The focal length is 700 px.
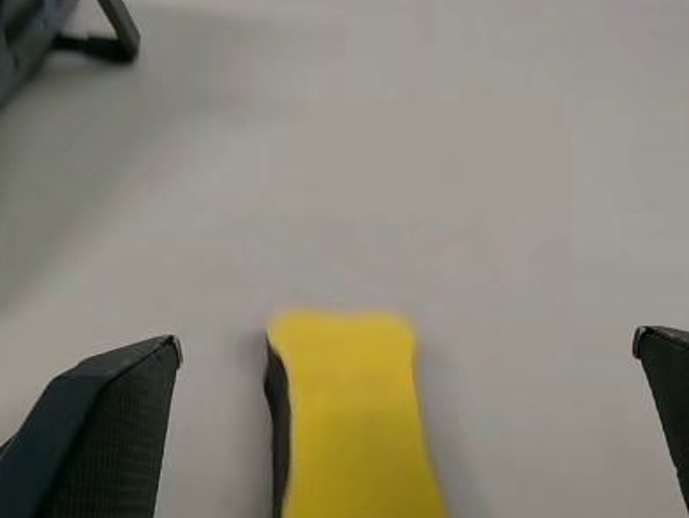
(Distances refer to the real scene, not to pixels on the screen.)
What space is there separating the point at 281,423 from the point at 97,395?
94 mm

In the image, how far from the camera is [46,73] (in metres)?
0.282

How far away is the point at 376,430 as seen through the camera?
161mm

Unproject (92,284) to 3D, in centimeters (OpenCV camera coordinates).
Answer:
(-7.4, 0.8, 20.3)

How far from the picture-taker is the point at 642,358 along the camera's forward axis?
0.340ft

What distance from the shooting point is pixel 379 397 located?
16.8 centimetres

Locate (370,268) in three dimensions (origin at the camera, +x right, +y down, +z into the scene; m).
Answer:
(0.009, 0.003, 0.228)

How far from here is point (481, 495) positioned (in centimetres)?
16.6

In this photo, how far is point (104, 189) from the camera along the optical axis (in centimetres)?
23.5

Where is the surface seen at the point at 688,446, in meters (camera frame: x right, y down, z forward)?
(0.044, 0.024, 0.089)

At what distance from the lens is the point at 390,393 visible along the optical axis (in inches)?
6.66

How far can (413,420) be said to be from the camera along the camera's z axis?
165mm

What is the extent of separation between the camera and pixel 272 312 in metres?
0.205
